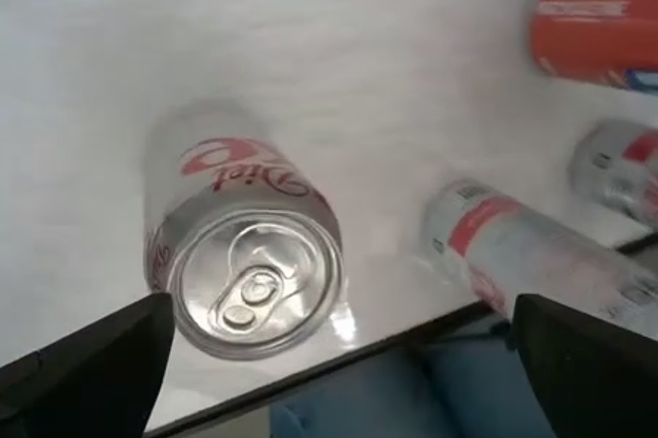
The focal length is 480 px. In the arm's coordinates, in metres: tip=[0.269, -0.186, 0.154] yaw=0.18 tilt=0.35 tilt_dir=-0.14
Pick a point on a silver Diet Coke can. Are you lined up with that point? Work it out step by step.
Silver Diet Coke can: pixel (248, 278)
Where the gripper would land: (297, 253)
Error right in the image ≈ -0.014 m
Error up in the image ≈ -0.006 m
Image right, in the arm's axes = (cos(yaw), sin(yaw)) = (cos(0.18), sin(0.18)) = (0.984, 0.179)
Image up, in the arm's axes = (-sin(yaw), cos(yaw)) = (-0.179, 0.984)
Move = error right × image right + error up × image up = -0.014 × (0.984, 0.179) + (-0.006) × (-0.179, 0.984) = (-0.013, -0.008) m
New position = tip + move = (0.269, -0.186) + (-0.013, -0.008) = (0.256, -0.194) m
Length of the move = √((-0.013)² + (-0.008)²) = 0.015 m
Lined up (within 0.02 m)? 0.015 < 0.02, so yes
